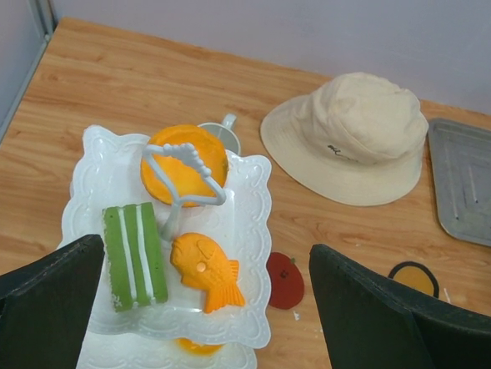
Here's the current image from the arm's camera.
To slide the orange fish pastry at pixel (207, 270) until it touches the green layered cake at pixel (133, 242), which way, right or left, must the orange fish pastry at pixel (207, 270) be pushed as seen in the image?
[A] left
[B] right
[A]
If someone wants to set a spoon beside the green layered cake at pixel (133, 242) on the side opposite the gripper, which side, left or right, in the camera's view should they use?
[A] left
[B] right
[A]
